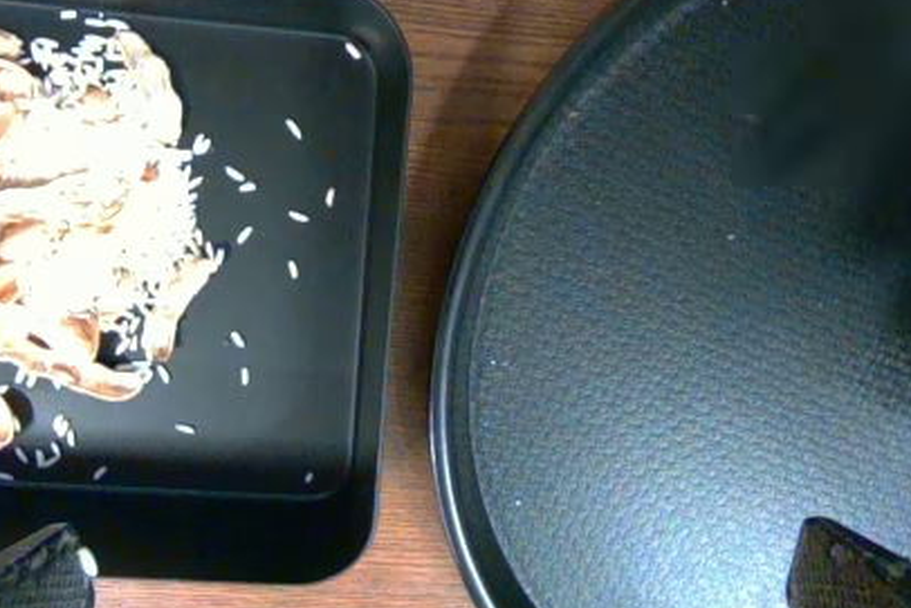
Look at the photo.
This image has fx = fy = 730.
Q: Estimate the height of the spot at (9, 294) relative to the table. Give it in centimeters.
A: 1.5 cm
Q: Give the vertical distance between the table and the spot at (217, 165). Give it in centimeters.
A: 0.0 cm
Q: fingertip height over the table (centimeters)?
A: 17.2 cm
